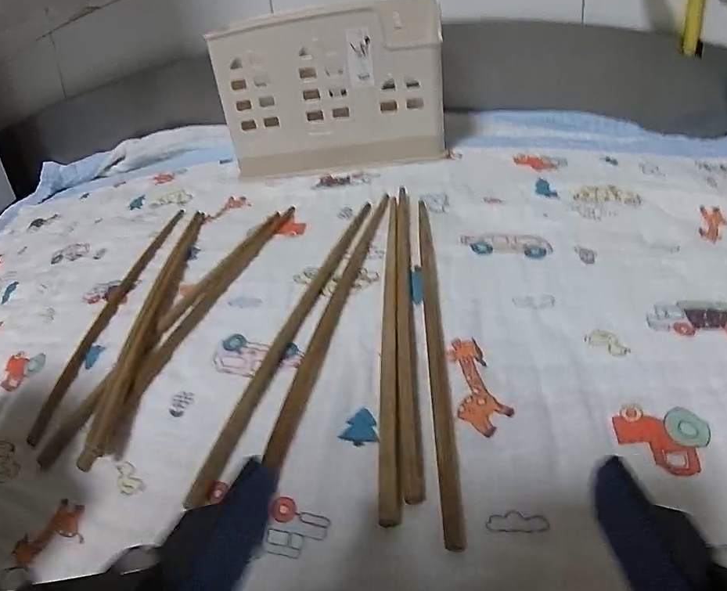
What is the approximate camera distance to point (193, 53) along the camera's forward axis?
504mm

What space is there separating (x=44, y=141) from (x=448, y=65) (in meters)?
0.562

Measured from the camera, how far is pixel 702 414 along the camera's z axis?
168mm

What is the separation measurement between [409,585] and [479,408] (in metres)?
0.082

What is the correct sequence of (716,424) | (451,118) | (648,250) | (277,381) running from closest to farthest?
(716,424) < (277,381) < (648,250) < (451,118)

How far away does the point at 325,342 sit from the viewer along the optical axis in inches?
9.44

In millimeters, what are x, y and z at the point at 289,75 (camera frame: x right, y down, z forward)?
(-65, -181, 366)

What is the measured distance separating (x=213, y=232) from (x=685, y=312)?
1.073 feet

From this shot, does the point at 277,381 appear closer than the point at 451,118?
Yes

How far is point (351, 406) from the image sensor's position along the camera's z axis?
20.8 cm

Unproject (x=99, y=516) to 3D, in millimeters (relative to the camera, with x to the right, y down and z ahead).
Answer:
(-123, 94, 177)

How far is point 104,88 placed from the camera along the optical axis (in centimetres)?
51.2

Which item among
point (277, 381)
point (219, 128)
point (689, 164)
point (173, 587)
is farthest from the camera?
point (219, 128)

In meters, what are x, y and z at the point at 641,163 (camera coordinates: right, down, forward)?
(0.244, -0.124, 0.369)

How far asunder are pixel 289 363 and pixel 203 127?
393mm

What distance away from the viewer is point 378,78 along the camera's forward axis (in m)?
0.366

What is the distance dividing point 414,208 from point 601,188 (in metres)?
0.148

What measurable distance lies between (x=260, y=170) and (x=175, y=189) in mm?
97

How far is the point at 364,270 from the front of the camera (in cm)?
28.8

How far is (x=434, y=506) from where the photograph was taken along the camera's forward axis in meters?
0.163

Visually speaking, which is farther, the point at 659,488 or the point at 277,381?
the point at 277,381

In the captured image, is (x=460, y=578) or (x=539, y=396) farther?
(x=539, y=396)

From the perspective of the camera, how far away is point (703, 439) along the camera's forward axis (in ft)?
0.518
